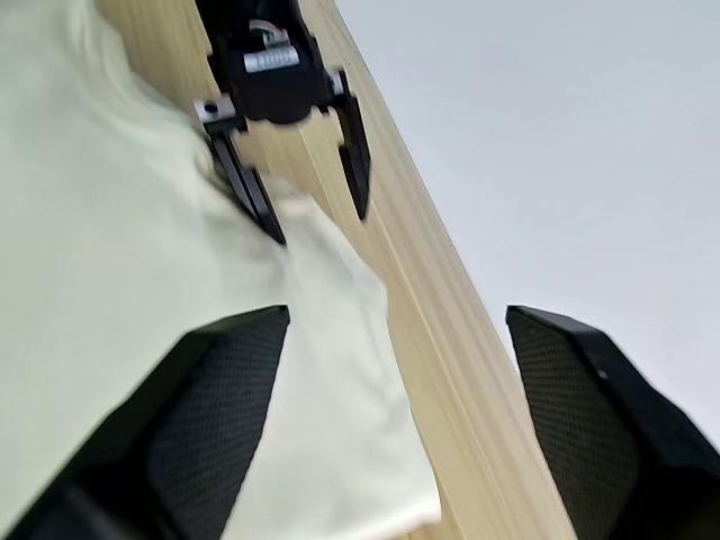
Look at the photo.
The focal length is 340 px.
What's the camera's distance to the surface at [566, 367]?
67 millimetres.
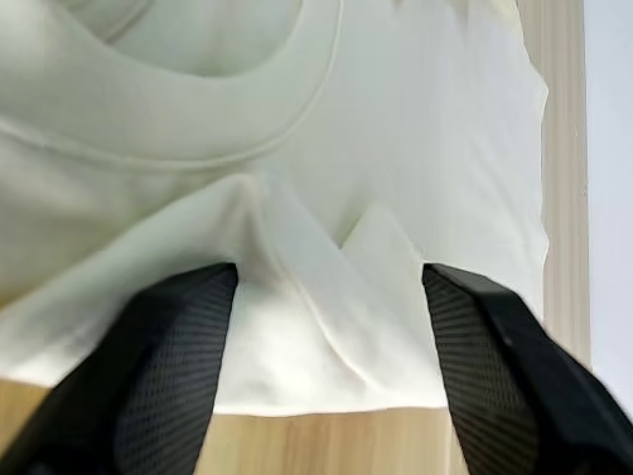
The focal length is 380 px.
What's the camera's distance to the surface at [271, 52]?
124 millimetres.
